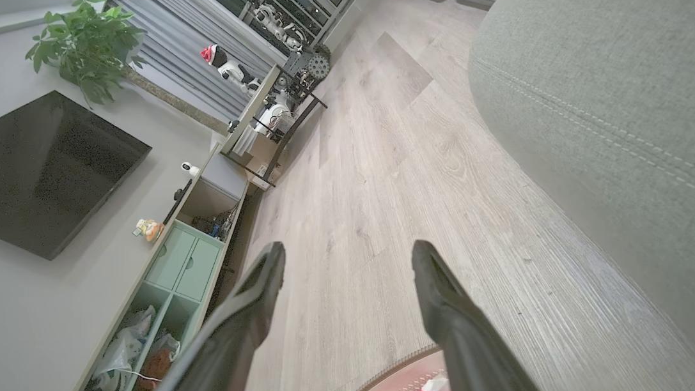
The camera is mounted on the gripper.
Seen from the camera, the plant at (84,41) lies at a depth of 2.8 metres.
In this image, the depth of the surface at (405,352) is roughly 0.7 metres.
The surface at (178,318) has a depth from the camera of 1.6 metres.
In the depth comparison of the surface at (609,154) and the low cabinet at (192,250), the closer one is the surface at (609,154).
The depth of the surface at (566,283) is 0.5 metres.
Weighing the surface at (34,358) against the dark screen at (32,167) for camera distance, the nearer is the surface at (34,358).
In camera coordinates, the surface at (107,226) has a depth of 2.0 metres.
